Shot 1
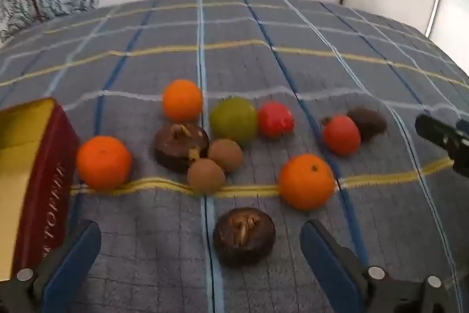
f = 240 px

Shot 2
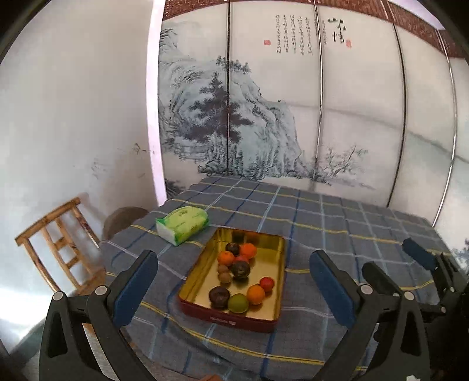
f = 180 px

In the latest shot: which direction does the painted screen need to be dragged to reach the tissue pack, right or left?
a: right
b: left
b
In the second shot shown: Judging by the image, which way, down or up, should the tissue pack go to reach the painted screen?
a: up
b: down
a
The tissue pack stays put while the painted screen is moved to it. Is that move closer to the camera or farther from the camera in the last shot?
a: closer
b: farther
a
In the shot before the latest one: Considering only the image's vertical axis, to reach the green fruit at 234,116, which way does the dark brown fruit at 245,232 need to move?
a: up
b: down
a
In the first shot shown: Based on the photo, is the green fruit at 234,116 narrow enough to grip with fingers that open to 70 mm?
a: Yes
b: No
a
